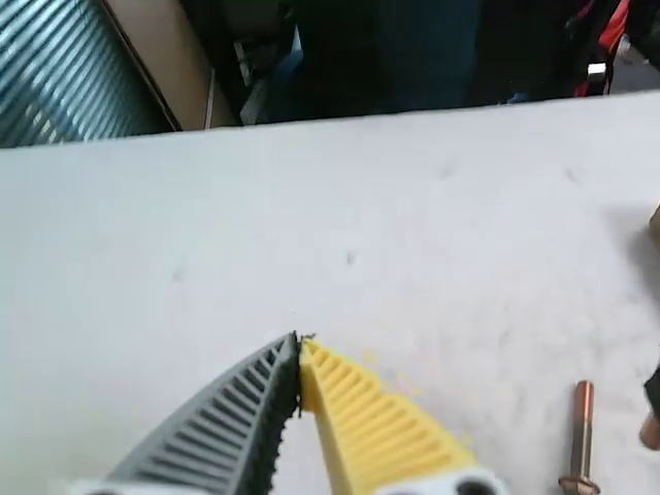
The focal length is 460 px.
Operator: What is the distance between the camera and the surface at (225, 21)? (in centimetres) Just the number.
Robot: 180.4
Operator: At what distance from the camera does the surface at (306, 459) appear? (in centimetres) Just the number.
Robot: 28.6
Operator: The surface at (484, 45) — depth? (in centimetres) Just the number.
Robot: 66.3
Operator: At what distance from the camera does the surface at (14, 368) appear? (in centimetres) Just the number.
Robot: 34.3
